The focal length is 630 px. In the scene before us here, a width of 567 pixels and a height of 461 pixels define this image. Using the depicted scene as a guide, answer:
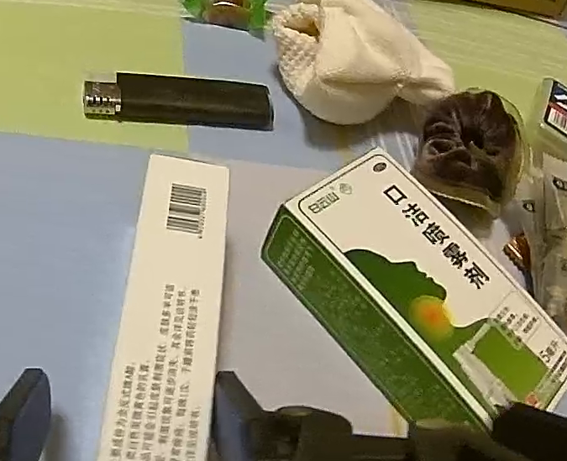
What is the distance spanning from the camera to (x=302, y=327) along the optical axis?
0.22 meters

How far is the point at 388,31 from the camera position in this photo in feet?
0.87

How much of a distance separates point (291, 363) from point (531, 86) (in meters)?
0.26

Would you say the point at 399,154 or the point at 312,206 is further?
the point at 399,154

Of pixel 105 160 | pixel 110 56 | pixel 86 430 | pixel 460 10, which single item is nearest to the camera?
pixel 86 430

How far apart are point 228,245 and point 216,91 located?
0.247 ft

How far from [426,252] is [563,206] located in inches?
3.20

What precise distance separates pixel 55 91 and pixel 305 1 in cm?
12.2

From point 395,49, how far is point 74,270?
16.5 centimetres

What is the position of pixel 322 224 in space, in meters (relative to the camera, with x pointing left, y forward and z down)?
(-0.013, 0.208, -0.002)

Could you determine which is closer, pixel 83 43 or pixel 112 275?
pixel 112 275

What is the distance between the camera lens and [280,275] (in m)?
0.23

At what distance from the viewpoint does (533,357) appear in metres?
0.20

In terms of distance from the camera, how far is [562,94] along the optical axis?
12.39 inches

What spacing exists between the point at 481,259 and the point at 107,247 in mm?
135

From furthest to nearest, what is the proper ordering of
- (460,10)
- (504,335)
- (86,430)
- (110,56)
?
(460,10)
(110,56)
(504,335)
(86,430)

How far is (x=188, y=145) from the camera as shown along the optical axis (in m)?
0.26

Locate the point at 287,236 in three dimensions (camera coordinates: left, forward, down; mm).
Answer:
(-1, 213, 2)

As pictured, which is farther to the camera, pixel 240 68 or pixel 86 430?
pixel 240 68

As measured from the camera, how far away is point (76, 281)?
0.20m

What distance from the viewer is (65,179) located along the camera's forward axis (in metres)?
0.23

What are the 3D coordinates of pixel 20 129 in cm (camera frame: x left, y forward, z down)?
(10.5, 23.6, -4.2)

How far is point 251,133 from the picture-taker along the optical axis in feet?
0.89
